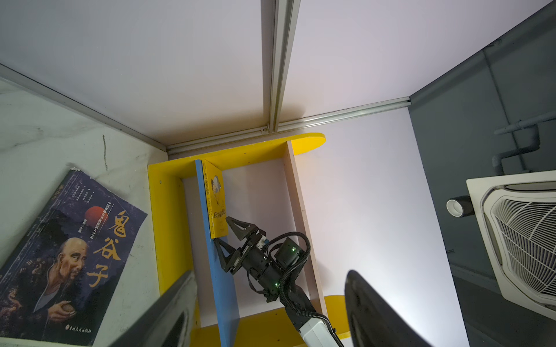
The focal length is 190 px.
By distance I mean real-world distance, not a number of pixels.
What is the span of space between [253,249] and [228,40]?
0.421 meters

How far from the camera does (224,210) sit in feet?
2.190

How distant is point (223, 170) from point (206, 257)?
308mm

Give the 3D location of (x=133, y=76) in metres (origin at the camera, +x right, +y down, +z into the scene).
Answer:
(-0.251, -0.160, 0.352)

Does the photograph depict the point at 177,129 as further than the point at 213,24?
Yes

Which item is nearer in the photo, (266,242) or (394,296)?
(266,242)

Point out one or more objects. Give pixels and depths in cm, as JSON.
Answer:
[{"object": "yellow book", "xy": [216, 204], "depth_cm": 58.5}]

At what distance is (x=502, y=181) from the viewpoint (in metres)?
1.519

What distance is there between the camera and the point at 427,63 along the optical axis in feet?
1.768

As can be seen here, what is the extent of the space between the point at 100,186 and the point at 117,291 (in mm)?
189

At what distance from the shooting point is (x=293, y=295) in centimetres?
44.4

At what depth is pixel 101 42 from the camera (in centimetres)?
27.6

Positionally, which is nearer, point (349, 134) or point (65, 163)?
point (65, 163)

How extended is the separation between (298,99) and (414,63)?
0.313 meters

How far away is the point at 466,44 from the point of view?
0.482 metres

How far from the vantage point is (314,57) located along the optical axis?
40.2 centimetres

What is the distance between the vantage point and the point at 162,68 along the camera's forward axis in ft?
1.140

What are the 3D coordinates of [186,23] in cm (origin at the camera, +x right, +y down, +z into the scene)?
(-12.1, -19.3, 27.3)
